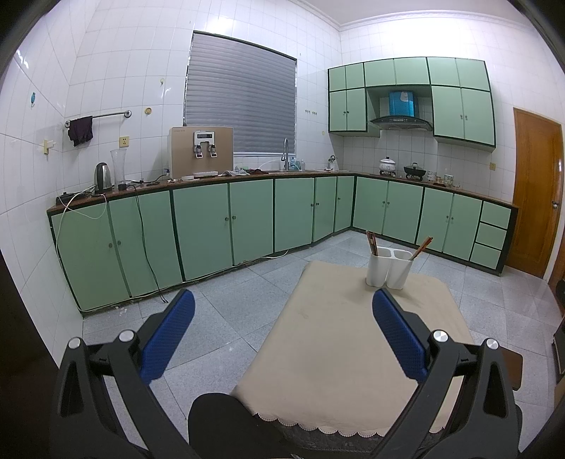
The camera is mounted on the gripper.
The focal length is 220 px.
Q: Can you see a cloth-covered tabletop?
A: Yes
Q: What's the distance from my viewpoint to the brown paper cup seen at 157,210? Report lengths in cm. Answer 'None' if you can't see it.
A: None
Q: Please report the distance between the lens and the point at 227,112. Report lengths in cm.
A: Depth: 189 cm.
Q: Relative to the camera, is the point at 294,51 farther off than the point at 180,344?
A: Yes
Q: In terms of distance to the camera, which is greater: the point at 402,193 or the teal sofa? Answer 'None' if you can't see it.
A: None
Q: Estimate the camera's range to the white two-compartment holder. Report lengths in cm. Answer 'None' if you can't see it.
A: Maybe 66 cm.
